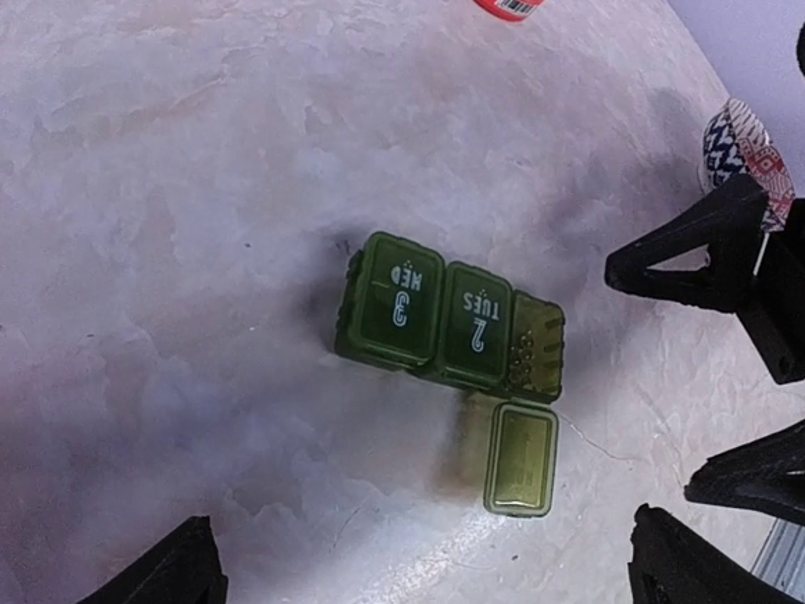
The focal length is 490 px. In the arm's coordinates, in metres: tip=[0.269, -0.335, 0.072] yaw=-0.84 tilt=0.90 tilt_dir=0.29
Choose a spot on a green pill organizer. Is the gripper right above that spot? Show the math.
Green pill organizer: pixel (453, 324)
Going straight down, the gripper lands at: (331, 518)
Error right in the picture ≈ 0.033 m
Error up in the picture ≈ 0.063 m
Picture right, in the arm's axes = (cos(yaw), sin(yaw)) = (cos(-0.84), sin(-0.84)) = (0.667, -0.745)
Picture up, in the arm's axes = (-sin(yaw), cos(yaw)) = (0.745, 0.667)
Move = error right × picture right + error up × picture up = 0.033 × (0.667, -0.745) + 0.063 × (0.745, 0.667) = (0.069, 0.017) m
Goal = tip + move = (0.269, -0.335) + (0.069, 0.017) = (0.338, -0.318) m
Distance to move = √(0.069² + 0.017²) = 0.071 m
Lined up (within 0.02 m)? 0.071 ≥ 0.02, so no
